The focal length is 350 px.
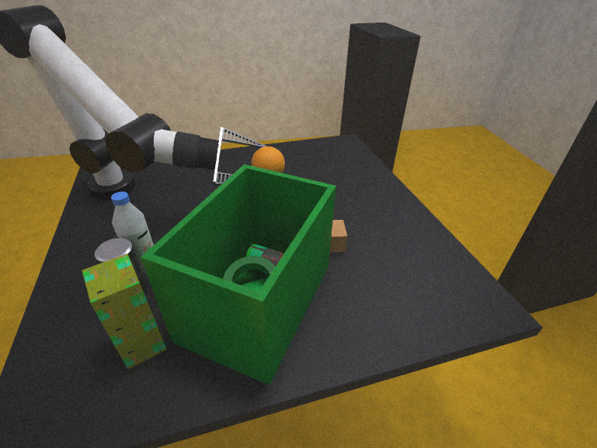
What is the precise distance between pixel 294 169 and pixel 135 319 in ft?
2.36

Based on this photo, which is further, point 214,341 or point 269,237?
point 269,237

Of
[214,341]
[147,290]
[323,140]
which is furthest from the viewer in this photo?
[323,140]

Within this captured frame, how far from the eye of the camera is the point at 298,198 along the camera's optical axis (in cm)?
70.3

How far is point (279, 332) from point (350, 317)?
0.628 feet

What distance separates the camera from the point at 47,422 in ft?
1.76

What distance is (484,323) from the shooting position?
2.262 ft

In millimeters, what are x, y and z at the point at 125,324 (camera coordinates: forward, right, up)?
(548, -271, -158)

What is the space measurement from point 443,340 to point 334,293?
0.23m

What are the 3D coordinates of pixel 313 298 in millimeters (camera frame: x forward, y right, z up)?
(731, 32, -155)

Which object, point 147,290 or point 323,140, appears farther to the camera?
point 323,140

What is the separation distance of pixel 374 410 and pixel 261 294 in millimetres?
1120

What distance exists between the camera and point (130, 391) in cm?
57.6

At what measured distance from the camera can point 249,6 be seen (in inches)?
97.02

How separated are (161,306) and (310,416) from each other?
3.202ft

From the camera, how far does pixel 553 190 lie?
121.7cm

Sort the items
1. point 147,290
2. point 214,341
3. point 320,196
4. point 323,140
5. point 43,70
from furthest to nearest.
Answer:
point 323,140 → point 43,70 → point 147,290 → point 320,196 → point 214,341

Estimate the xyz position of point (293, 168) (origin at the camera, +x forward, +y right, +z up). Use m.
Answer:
(1.149, -0.016, 0.183)

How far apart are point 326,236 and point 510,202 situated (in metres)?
2.22

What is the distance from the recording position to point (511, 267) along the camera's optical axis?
4.772 feet

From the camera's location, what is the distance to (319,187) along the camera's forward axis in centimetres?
66.7

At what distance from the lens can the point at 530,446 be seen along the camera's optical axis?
1240mm

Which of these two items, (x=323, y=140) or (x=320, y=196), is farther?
(x=323, y=140)
